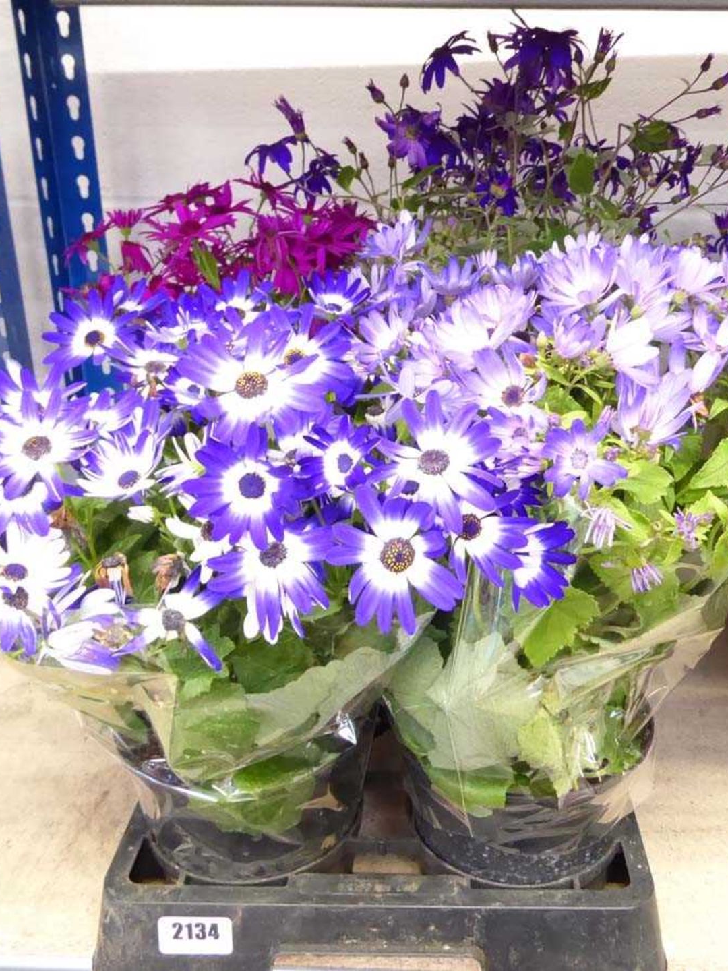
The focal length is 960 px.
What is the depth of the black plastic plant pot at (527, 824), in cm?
60.3
